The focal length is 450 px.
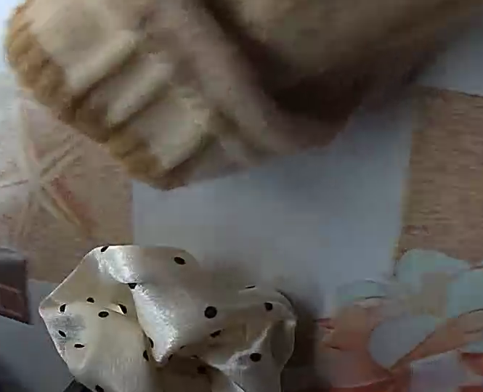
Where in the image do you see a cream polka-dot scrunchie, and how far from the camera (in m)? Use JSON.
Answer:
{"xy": [179, 366], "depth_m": 0.099}

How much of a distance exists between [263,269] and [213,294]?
1.7 centimetres

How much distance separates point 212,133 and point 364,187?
0.049m

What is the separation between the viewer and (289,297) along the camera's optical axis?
109mm

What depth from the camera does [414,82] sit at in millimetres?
94

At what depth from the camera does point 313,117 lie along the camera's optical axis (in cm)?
7.3

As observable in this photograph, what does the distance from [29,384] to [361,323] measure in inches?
4.59

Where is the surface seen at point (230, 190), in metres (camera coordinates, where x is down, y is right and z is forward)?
(-0.001, -0.003, 0.108)

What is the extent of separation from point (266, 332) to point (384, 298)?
31 millimetres

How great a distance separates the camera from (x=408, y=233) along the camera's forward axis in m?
0.099

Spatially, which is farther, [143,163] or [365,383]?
[365,383]

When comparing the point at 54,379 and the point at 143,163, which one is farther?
the point at 54,379

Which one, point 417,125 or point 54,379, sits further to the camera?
point 54,379

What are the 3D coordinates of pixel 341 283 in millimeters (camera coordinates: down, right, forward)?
(21, 24, 105)

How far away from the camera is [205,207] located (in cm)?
11.0

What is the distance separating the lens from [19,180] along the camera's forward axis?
12.3cm

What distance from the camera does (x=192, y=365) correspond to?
10.0 cm

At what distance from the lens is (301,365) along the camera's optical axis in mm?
111
